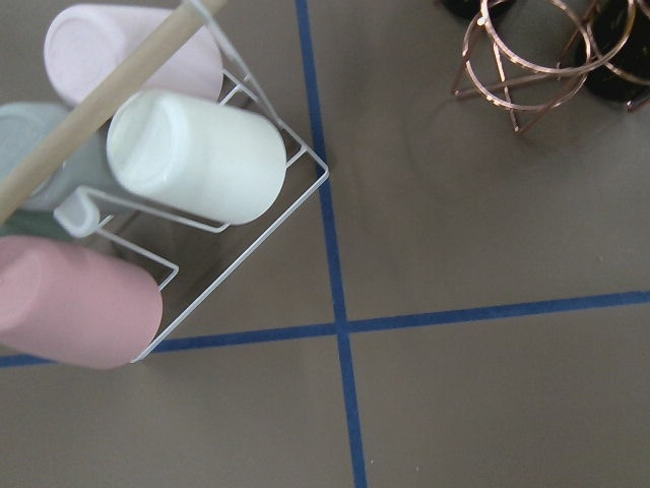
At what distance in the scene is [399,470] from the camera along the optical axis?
367 millimetres

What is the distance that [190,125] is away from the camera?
0.242 m

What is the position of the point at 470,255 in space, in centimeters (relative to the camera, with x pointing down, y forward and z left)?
(0.7, 37.4, -11.5)

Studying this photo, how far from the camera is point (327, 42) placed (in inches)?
15.69

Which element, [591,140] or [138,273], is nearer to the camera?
[138,273]

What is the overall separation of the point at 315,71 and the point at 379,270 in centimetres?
17.5

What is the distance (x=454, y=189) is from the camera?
14.94 inches

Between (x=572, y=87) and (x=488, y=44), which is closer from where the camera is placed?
(x=572, y=87)

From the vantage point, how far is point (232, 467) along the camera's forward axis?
0.378 metres

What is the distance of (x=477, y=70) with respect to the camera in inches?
15.12

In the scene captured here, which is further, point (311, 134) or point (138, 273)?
point (311, 134)

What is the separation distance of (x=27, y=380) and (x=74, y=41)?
0.925 feet

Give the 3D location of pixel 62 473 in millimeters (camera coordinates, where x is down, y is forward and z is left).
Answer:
(188, 390, 218)

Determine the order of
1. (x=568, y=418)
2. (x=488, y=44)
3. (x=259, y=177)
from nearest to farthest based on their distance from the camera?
1. (x=259, y=177)
2. (x=568, y=418)
3. (x=488, y=44)

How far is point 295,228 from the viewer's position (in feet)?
1.275

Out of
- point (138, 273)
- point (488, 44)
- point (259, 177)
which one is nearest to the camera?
point (259, 177)

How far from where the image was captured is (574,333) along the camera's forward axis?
14.28 inches

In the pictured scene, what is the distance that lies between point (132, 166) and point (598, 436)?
0.375 metres

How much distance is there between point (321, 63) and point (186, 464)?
1.140 feet

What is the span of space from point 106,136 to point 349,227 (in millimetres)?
193

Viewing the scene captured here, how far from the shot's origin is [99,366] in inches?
12.21

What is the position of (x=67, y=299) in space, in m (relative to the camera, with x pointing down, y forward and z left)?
(0.028, 0.254, 0.139)

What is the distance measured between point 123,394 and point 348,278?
21.0cm
